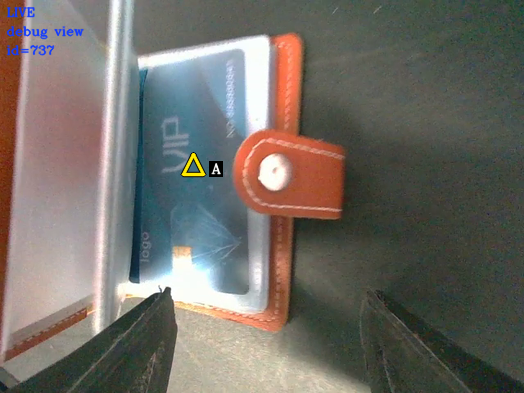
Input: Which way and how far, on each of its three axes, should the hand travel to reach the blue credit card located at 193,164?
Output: 2.6 centimeters to the left, 3.3 centimeters up and 3.6 centimeters forward in the gripper frame.
